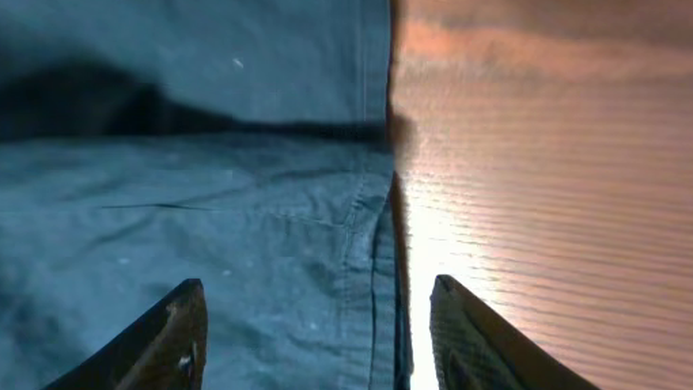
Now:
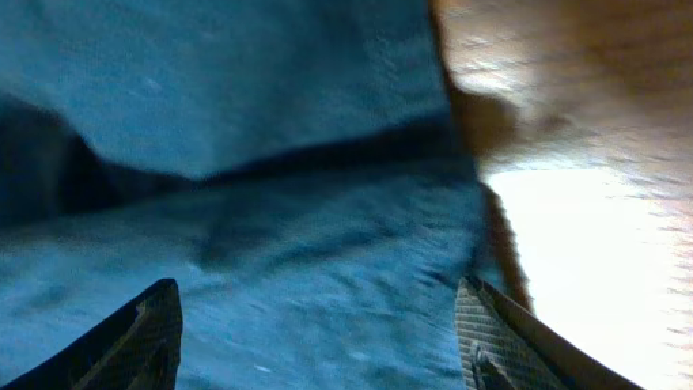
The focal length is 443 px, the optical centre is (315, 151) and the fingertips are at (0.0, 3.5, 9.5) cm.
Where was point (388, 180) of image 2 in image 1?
[350, 145]
